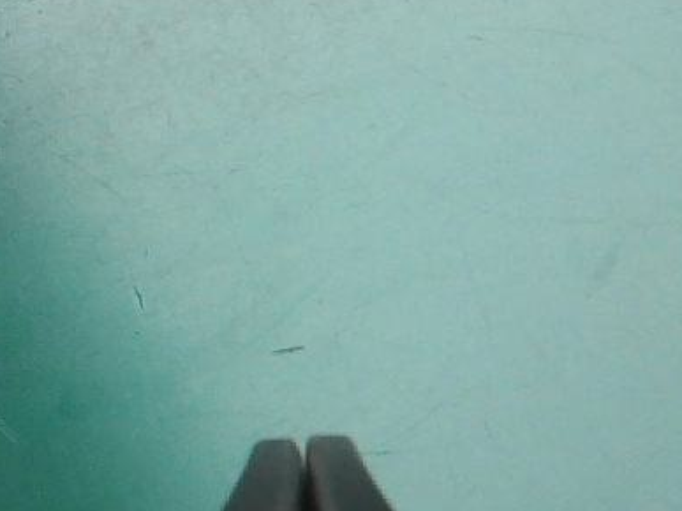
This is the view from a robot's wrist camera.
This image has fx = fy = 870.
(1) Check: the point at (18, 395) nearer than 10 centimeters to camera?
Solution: No
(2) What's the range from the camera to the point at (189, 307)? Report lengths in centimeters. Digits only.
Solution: 26.7
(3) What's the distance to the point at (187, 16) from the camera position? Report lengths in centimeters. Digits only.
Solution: 32.4
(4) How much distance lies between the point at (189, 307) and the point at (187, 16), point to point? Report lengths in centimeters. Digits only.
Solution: 12.0
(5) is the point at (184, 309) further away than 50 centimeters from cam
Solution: No
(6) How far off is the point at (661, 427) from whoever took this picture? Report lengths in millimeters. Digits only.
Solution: 246
